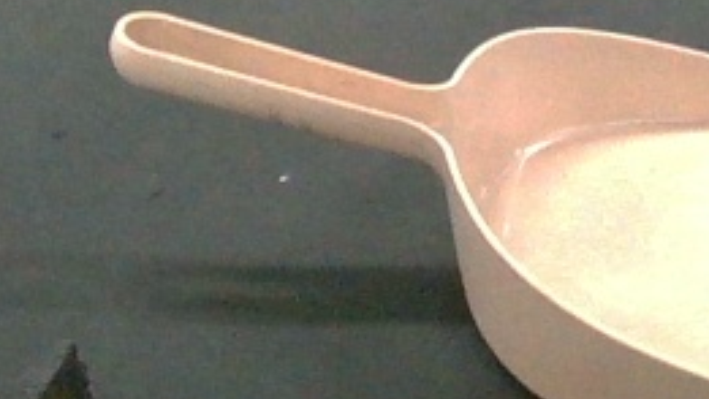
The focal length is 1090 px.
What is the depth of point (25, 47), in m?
0.584
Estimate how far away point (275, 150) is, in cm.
50.7
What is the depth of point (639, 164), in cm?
50.0
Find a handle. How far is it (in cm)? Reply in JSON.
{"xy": [172, 58], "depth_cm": 38.4}
